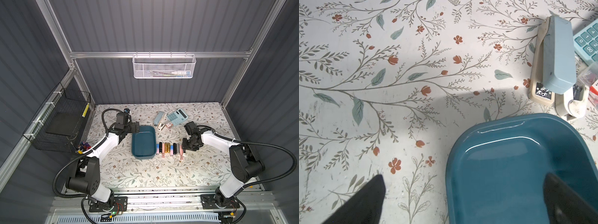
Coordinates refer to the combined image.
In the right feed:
the teal storage box located at (508, 183) left/right of gripper: right
fingertip plane to the teal storage box located at (508, 183) (cm): 8.2
Cam view up-or-down from the gripper's centerline for the teal storage box located at (508, 183): down
